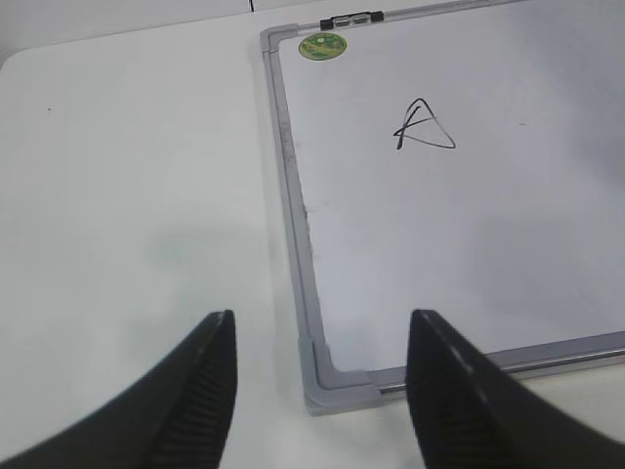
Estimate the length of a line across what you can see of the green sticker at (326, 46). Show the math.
True size ≈ 4.5 cm
Edges: (299, 46), (346, 46)
Size in the image = 346 − 299 = 47 px
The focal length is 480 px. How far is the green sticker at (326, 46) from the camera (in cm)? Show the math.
Depth = focal length × true size / size in the image = 480 × 4.5 / 47 = 46.0 cm
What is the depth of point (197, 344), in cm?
9.8
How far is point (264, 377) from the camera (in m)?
0.277
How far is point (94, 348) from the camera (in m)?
0.301
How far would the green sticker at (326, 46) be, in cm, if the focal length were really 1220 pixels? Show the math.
Depth = focal length × true size / size in the image = 1220 × 4.5 / 47 = 116.8 cm
